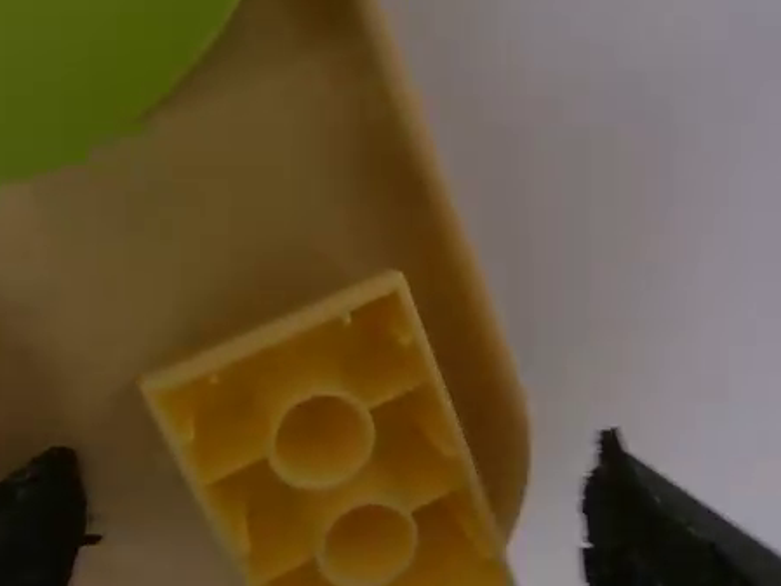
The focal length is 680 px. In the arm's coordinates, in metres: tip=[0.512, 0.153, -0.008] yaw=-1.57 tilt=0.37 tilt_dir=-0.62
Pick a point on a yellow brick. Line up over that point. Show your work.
Yellow brick: at (367, 545)
Spot straight below the gripper: (329, 487)
Offset right in the image ≈ 0.003 m
Offset up in the image ≈ -0.004 m
Image right, in the arm's axes = (cos(yaw), sin(yaw)) = (cos(-1.57), sin(-1.57)) = (0.001, -1.000)
Image up, in the arm's axes = (-sin(yaw), cos(yaw)) = (1.000, 0.001)
Move = offset right × image right + offset up × image up = 0.003 × (0.001, -1.000) + (-0.004) × (1.000, 0.001) = (-0.004, -0.003) m
Goal = tip + move = (0.512, 0.153) + (-0.004, -0.003) = (0.508, 0.150) m
Distance to move = √((-0.004)² + (-0.003)²) = 0.005 m
Lined up already (within 0.02 m)? 0.005 < 0.02, so yes
